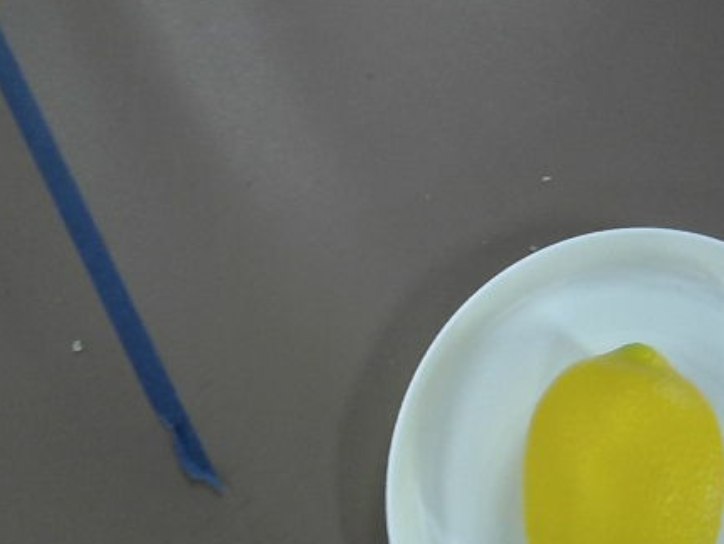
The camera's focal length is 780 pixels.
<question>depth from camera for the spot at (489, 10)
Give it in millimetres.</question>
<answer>308 millimetres.</answer>
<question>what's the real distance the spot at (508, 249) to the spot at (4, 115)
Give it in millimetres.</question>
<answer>192 millimetres.</answer>
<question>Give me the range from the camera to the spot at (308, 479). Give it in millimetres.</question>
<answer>281 millimetres.</answer>
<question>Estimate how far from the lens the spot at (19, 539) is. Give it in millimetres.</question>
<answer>277 millimetres.</answer>
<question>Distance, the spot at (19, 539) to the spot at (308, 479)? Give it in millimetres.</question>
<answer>102 millimetres.</answer>
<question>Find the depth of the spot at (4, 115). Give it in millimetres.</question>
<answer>298 millimetres.</answer>
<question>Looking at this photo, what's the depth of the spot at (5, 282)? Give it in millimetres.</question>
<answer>290 millimetres.</answer>
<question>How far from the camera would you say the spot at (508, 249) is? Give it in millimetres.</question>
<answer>295 millimetres.</answer>
